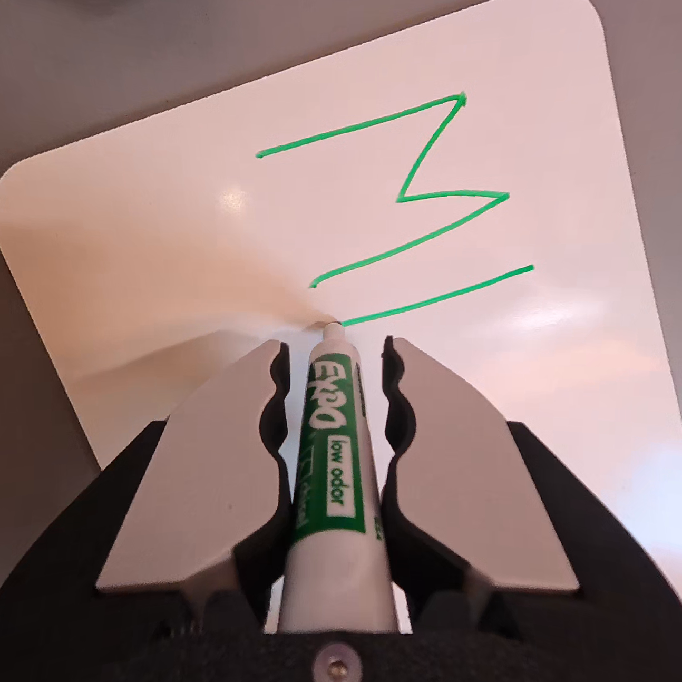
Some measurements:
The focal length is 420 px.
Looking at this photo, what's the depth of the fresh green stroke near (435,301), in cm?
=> 16.7 cm, roughly.
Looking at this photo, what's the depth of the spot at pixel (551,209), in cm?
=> 16.8 cm, roughly.
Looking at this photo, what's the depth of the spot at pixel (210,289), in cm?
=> 16.1 cm, roughly.
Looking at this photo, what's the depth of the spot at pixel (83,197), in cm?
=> 15.6 cm, roughly.
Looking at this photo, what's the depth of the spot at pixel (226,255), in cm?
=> 16.1 cm, roughly.
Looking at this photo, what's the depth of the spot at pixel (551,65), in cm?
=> 16.4 cm, roughly.
